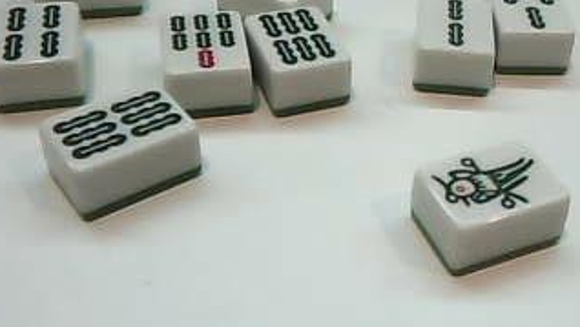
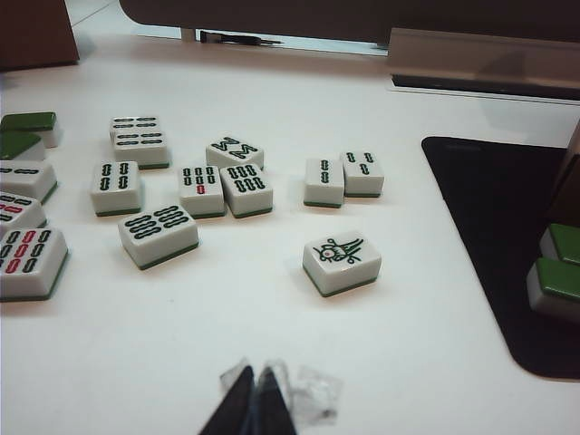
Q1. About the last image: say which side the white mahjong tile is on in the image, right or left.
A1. Left.

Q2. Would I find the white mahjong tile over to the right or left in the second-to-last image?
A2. Right.

